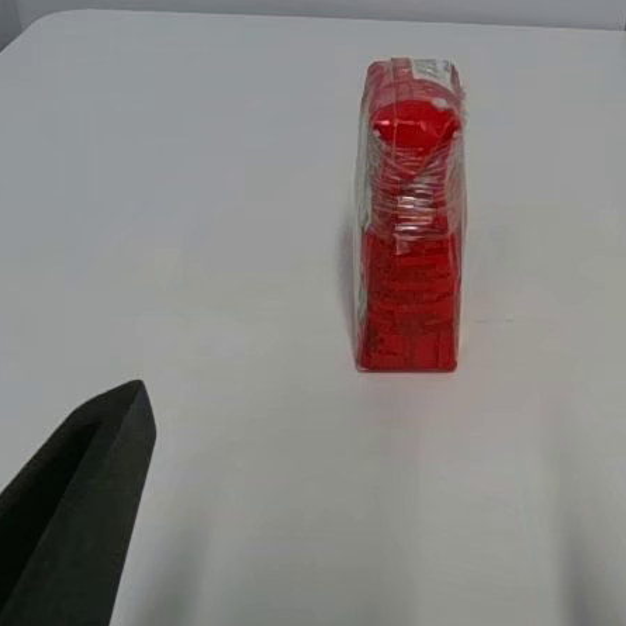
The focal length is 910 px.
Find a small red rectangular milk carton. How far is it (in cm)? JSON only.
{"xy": [408, 151], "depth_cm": 25.3}
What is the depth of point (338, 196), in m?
0.398
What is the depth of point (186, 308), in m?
0.329
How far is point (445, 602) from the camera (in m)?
0.231
